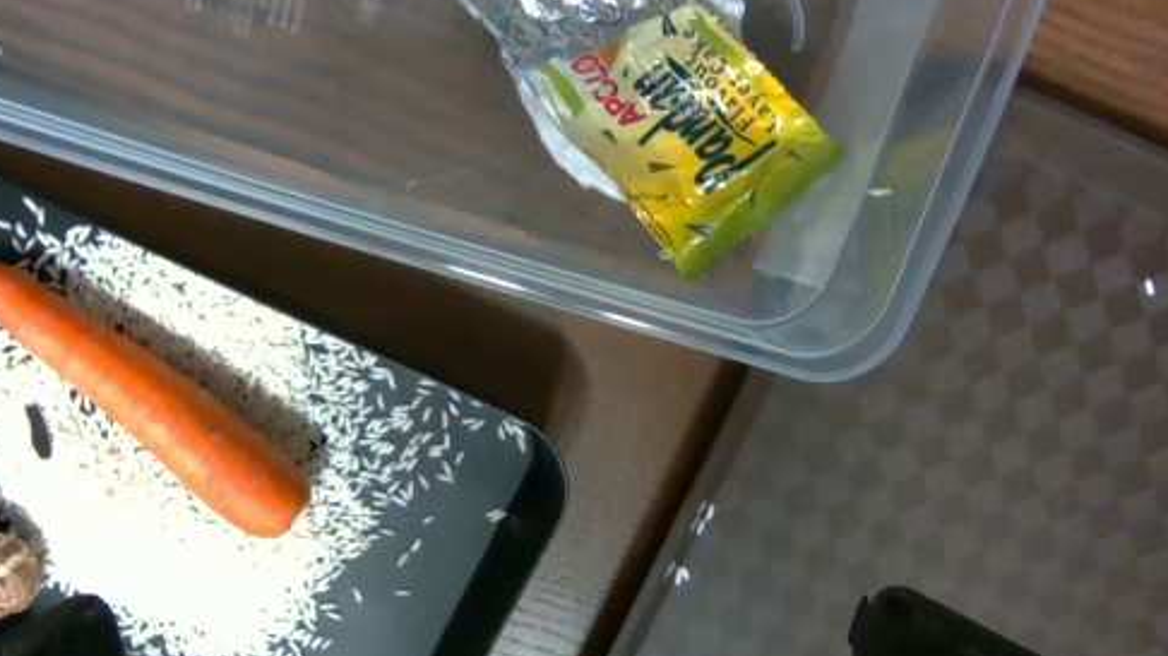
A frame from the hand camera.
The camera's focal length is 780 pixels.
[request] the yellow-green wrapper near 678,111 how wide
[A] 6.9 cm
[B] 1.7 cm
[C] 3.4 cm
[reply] [A] 6.9 cm
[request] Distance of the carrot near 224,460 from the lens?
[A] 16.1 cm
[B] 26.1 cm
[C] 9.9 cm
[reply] [B] 26.1 cm
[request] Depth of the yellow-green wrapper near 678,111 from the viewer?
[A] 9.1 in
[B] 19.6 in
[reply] [A] 9.1 in
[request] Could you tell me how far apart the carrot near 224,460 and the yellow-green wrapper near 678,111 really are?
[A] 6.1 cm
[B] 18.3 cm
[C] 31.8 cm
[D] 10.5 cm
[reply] [B] 18.3 cm
